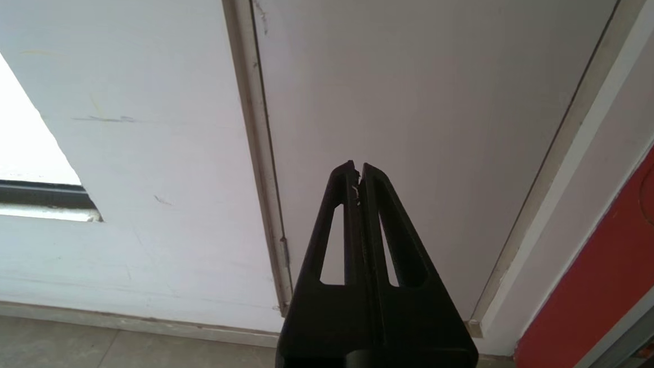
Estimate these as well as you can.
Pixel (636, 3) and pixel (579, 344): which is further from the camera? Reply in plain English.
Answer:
Ranking pixel (636, 3) and pixel (579, 344) by depth, the farther comes out as pixel (579, 344).
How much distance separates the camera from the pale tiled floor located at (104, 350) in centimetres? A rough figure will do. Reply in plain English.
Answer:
From the lens, the pale tiled floor located at (104, 350) is about 116 cm away.
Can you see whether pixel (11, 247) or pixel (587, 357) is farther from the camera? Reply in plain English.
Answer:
Of the two, pixel (11, 247) and pixel (587, 357), the farther is pixel (11, 247).
